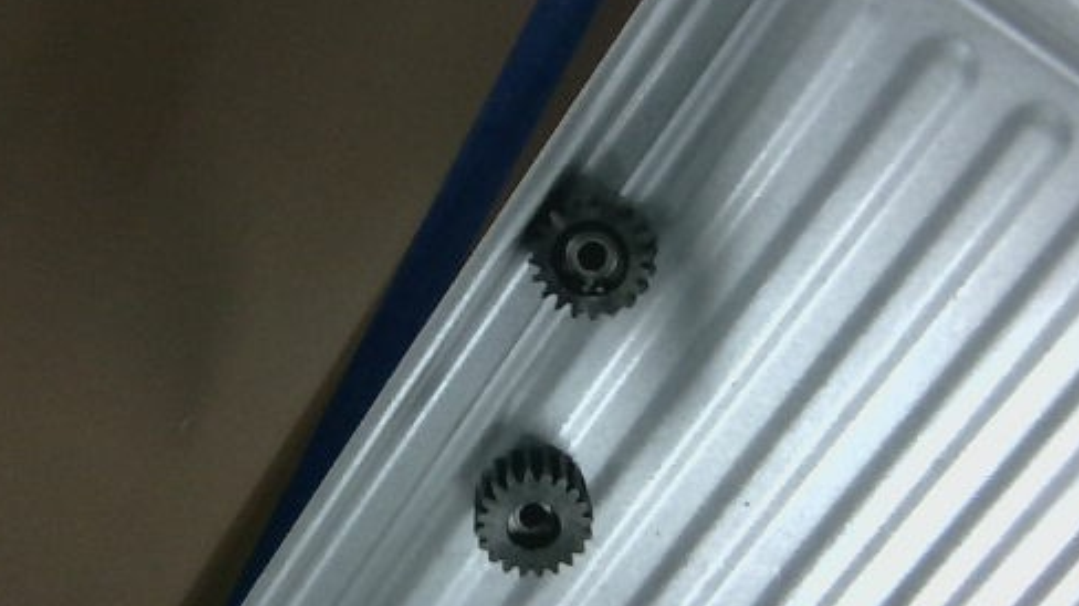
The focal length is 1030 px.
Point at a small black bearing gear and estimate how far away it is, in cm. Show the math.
Position in the image: (533, 514)
Edge pixels: (532, 445), (532, 571)
Size in the image = 571 - 445 = 126 px
Actual size ≈ 2.3 cm
Distance from the camera = focal length · actual size / size in the image = 1030 · 2.3 / 126 = 18.8 cm
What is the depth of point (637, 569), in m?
0.199
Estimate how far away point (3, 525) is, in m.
0.206
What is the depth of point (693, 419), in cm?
19.1
